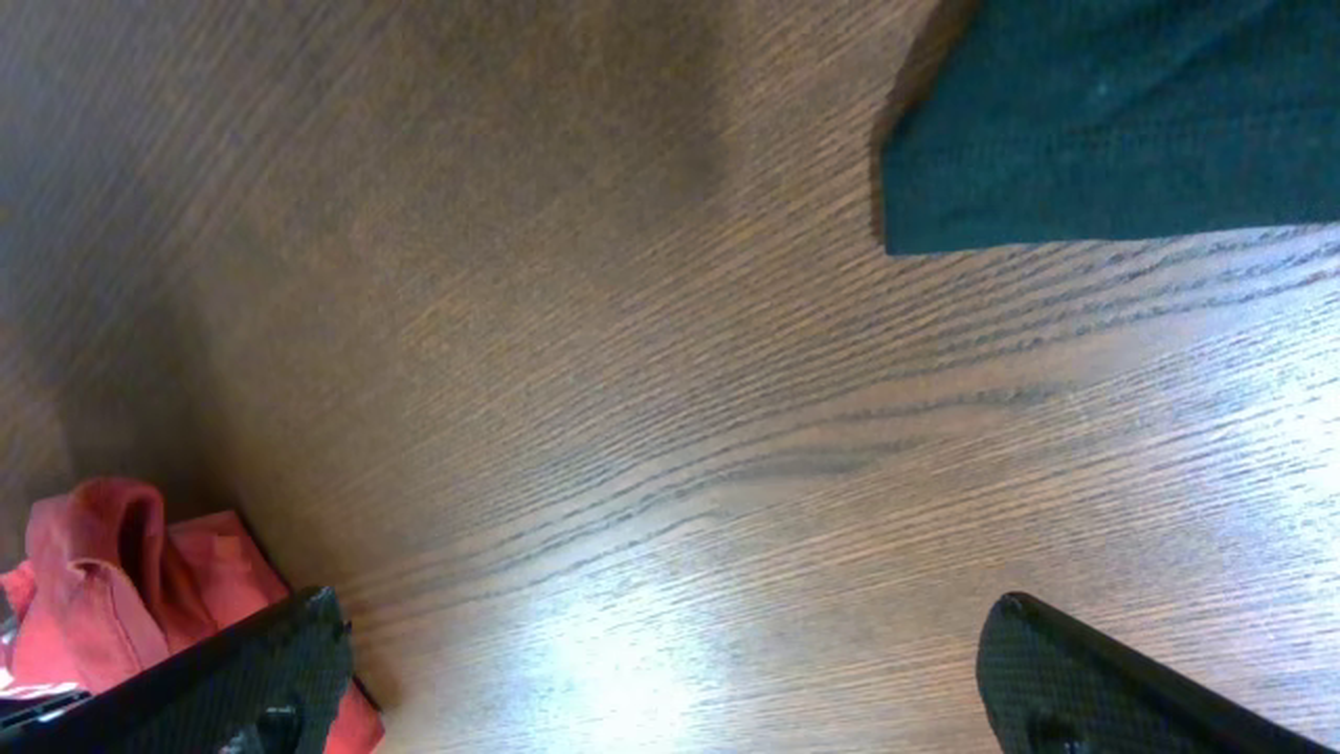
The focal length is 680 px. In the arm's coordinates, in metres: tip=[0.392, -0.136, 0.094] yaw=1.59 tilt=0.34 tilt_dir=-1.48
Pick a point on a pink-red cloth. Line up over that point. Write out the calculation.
Pink-red cloth: pixel (174, 572)
Going straight down, the gripper lands at: (794, 345)
Error right in the picture ≈ -0.270 m
Error up in the picture ≈ -0.147 m
Picture right, in the arm's axes = (cos(yaw), sin(yaw)) = (cos(1.59), sin(1.59)) = (-0.019, 1.000)
Picture up, in the arm's axes = (-sin(yaw), cos(yaw)) = (-1.000, -0.019)
Move = error right × picture right + error up × picture up = -0.270 × (-0.019, 1.000) + (-0.147) × (-1.000, -0.019) = (0.152, -0.267) m
Target = tip + move = (0.392, -0.136) + (0.152, -0.267) = (0.544, -0.403) m
Distance to move = √(0.152² + (-0.267)²) = 0.307 m
Already lined up (within 0.02 m)? 0.307 ≥ 0.02, so no
